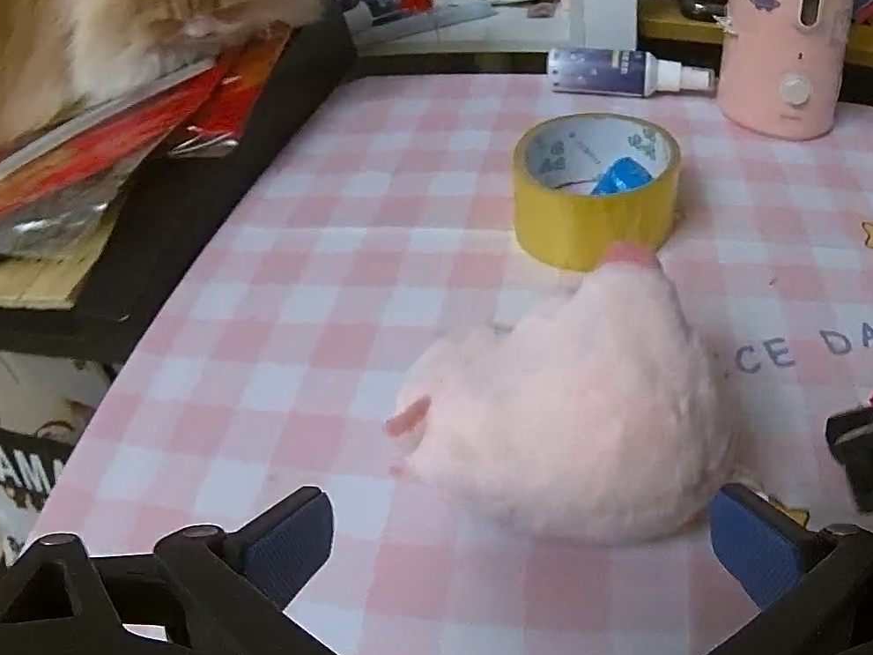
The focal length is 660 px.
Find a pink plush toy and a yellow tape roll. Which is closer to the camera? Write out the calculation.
Pink plush toy: at (582, 420), depth ≈ 17.0 cm
Yellow tape roll: at (567, 226), depth ≈ 29.7 cm
Depths: 17.0 < 29.7
Answer: pink plush toy
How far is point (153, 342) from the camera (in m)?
0.29
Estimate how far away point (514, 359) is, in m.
0.19
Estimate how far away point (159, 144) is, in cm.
32.6
